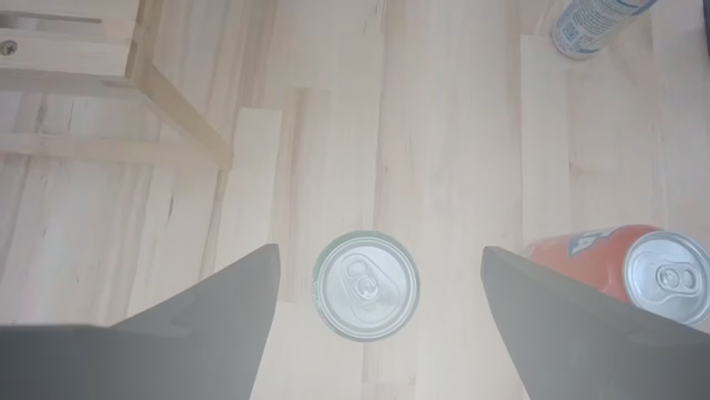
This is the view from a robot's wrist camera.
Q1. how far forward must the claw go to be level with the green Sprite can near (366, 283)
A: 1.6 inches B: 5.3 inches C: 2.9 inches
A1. C: 2.9 inches

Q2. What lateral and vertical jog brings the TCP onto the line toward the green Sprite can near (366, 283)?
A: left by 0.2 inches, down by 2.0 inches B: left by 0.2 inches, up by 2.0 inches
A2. A: left by 0.2 inches, down by 2.0 inches

